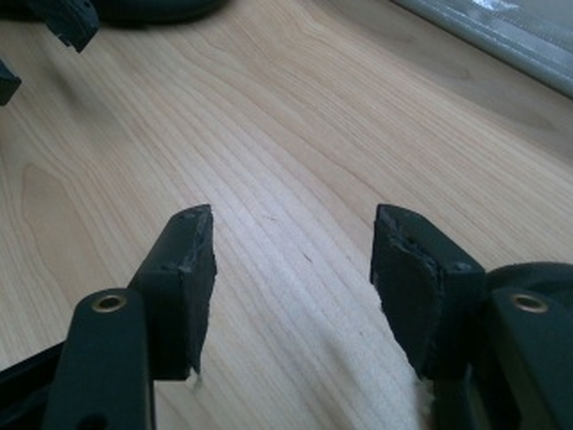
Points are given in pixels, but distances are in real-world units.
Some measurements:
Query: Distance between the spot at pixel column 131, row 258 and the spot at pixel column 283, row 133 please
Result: 97 millimeters
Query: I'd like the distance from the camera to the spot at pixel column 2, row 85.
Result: 142 millimeters
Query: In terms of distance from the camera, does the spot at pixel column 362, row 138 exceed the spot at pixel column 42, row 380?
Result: yes
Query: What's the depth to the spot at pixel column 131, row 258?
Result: 166 millimeters
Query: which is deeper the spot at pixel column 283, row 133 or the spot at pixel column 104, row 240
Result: the spot at pixel column 283, row 133
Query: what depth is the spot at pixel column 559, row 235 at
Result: 171 millimeters
